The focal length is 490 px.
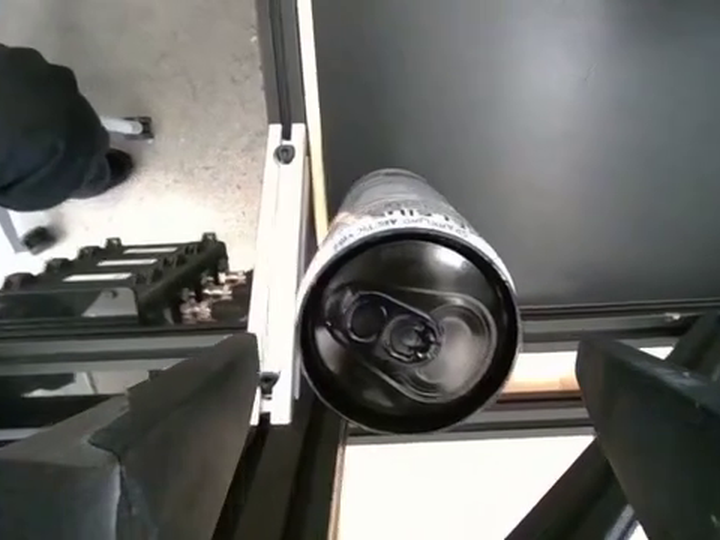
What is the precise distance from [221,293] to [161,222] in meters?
0.72

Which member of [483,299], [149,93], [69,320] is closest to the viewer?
[483,299]

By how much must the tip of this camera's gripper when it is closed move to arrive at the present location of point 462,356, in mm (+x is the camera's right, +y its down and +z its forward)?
(11, 2, 6)

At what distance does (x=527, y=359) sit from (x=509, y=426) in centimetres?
4.0

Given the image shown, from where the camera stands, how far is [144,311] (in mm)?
286

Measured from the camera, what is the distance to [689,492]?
0.233ft

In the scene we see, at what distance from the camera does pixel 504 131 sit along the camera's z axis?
248mm

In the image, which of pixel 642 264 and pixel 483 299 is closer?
pixel 483 299

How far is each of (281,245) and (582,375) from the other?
0.474ft

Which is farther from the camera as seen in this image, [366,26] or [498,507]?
[498,507]

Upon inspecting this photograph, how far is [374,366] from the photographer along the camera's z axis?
0.12 m

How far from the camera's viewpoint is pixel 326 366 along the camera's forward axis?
0.381ft

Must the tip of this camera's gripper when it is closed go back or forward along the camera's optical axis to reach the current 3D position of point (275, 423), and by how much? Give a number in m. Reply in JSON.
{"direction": "forward", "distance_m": 0.072}

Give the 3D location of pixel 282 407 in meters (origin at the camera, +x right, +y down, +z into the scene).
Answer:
(-0.029, 0.051, 0.183)

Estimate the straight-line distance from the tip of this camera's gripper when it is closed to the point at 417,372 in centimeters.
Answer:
0.9

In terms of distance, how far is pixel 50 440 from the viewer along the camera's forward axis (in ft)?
0.20

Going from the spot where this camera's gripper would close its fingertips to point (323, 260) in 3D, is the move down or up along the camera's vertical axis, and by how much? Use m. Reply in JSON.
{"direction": "up", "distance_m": 0.021}

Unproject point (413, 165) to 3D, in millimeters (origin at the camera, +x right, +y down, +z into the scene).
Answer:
(28, -55, 255)

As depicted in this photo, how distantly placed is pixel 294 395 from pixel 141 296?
0.494 feet

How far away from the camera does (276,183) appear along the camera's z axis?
0.762 ft

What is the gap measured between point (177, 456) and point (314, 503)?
98 millimetres

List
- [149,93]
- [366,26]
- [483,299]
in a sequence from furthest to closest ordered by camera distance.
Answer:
[149,93] > [366,26] > [483,299]

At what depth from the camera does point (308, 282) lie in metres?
0.11

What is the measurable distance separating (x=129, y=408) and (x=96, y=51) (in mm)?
1026

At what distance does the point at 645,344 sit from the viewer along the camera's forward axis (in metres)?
0.26

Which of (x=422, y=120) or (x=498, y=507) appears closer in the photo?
(x=422, y=120)

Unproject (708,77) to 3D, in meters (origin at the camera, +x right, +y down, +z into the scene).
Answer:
(0.174, -0.096, 0.235)
